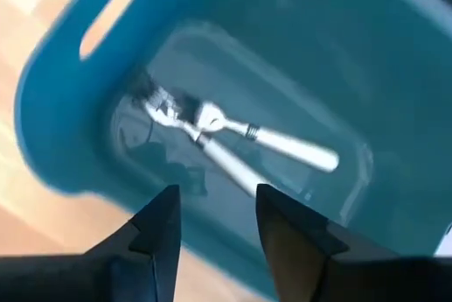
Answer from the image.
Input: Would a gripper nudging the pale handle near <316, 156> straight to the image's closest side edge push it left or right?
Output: Right.
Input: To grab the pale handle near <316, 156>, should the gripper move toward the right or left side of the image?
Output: Right.
